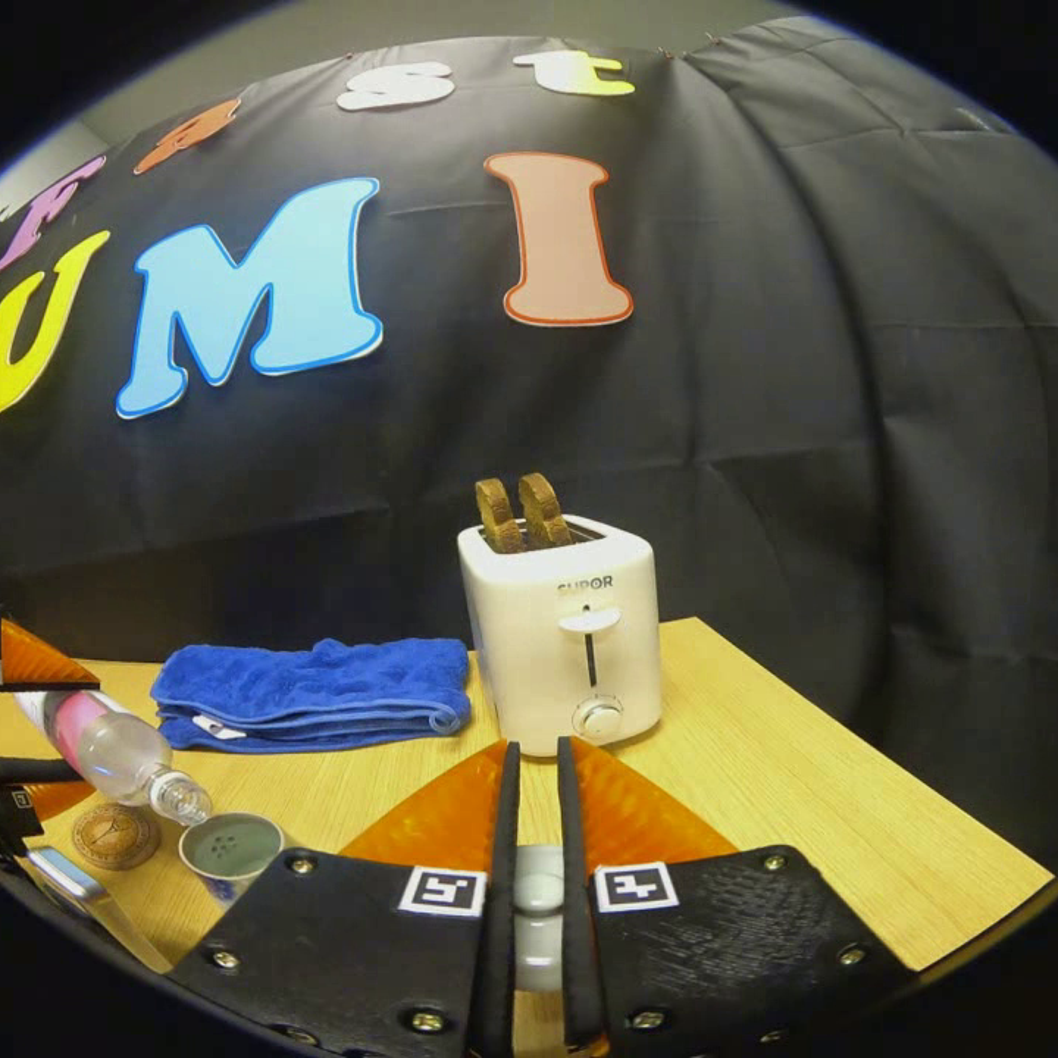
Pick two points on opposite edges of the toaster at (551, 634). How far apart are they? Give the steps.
Physical size ≈ 12.1 cm
Endpoints: (475, 647), (656, 617)
Apparent size = √((656 - 475)² + (647 - 617)²) = 183 px
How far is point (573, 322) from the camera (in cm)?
47.8
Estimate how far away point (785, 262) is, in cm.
42.3
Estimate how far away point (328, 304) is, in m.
0.413
